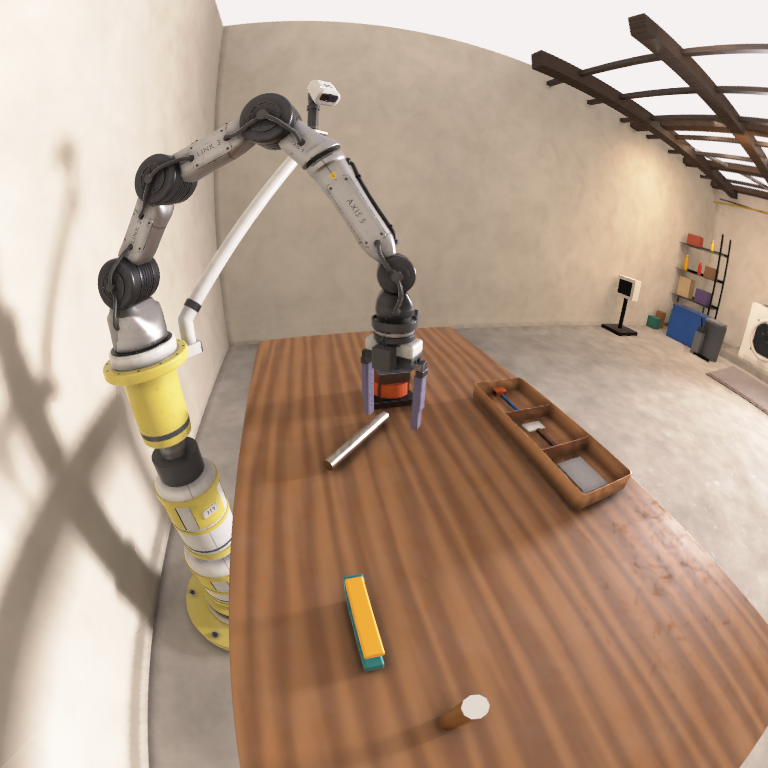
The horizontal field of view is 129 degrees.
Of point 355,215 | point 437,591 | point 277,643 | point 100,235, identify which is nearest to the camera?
point 277,643

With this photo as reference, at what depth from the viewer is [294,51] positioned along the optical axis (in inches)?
71.29

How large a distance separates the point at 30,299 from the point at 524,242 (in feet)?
12.430

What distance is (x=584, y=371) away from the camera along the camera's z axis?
8.573 ft

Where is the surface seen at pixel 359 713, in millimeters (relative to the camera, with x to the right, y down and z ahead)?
(-22, 300, 206)

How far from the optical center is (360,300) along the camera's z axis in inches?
120.13

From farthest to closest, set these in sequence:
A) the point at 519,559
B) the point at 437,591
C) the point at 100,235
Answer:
the point at 100,235 → the point at 519,559 → the point at 437,591

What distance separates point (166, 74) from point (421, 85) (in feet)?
7.300

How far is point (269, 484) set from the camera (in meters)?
0.481

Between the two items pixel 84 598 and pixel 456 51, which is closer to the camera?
pixel 84 598

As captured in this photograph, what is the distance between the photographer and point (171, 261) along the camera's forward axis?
1445mm

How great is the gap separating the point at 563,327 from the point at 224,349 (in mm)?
3743

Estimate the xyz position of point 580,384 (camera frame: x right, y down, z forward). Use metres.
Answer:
(1.554, 0.004, 2.390)

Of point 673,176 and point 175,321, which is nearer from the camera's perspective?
point 175,321

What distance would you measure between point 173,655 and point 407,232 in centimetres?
322.9

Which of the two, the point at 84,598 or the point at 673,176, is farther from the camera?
the point at 673,176

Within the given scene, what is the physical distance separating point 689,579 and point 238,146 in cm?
86.9

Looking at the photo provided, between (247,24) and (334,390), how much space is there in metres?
3.335

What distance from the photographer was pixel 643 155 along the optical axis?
9.650 ft

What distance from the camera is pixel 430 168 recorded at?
8.597 feet

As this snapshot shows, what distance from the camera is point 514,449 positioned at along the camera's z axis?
567 millimetres

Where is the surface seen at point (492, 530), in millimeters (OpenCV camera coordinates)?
(145, 196, 412)

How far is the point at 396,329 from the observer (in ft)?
1.565
